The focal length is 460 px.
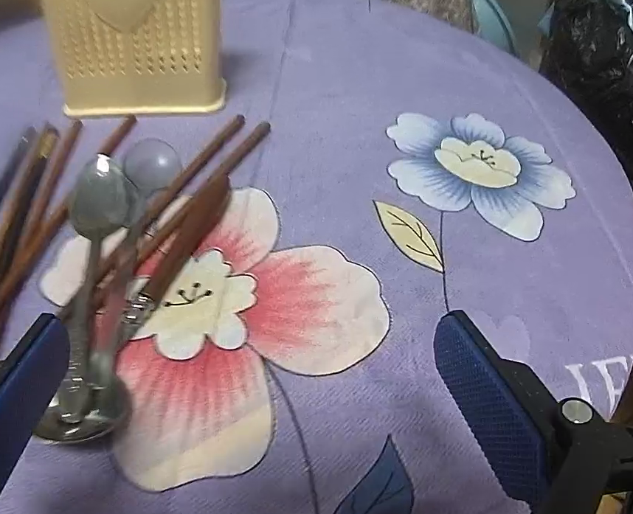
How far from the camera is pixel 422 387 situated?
0.581 ft

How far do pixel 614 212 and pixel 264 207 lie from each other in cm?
24.2

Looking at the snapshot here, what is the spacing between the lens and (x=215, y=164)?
0.895 feet

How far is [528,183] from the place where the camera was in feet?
0.930

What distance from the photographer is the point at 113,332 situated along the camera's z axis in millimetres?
179

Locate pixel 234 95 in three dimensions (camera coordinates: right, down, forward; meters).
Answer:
(-0.064, -0.128, 0.341)

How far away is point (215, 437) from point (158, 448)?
0.021m

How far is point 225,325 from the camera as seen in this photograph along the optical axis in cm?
19.1

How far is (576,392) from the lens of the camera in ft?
0.569

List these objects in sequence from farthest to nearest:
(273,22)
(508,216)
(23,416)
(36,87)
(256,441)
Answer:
(273,22) → (36,87) → (508,216) → (256,441) → (23,416)

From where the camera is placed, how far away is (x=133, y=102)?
307 millimetres

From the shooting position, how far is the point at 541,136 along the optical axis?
1.084ft

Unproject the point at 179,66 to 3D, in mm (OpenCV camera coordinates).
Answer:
(-96, -135, 291)

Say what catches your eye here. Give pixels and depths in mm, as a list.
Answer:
- purple flowered tablecloth [398,66]: 405 mm
- brown-handled utensil [195,228]: 227 mm
- cream perforated utensil holder [136,14]: 256 mm

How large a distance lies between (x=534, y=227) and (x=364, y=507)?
18.9 centimetres

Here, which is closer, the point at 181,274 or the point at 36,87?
the point at 181,274

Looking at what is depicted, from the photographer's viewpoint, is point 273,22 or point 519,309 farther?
point 273,22

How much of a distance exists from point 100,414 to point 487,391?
0.425 feet
